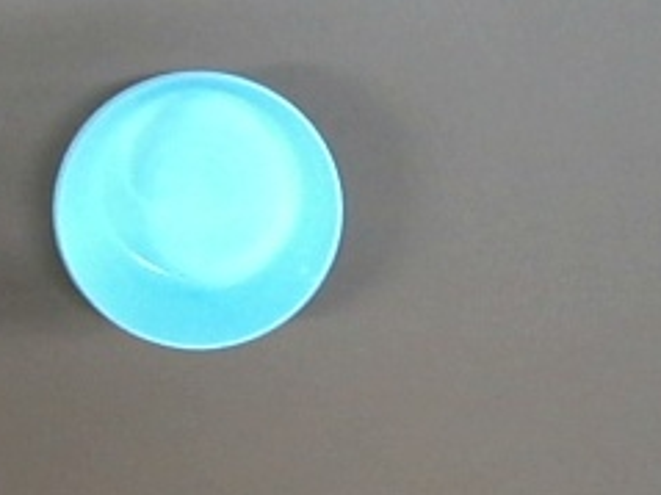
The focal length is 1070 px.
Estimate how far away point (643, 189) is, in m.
0.493
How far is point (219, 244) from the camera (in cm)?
50.2
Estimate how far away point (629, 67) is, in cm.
47.4
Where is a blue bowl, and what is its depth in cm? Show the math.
Position in the image: (197, 211)
Edge pixels: (51, 211), (344, 211)
Span in the image = 344 - 51 = 293 px
Actual span ≈ 12.7 cm
Distance from the camera = focal length * actual span / span in the image = 1070 * 12.7 / 293 = 46.4 cm
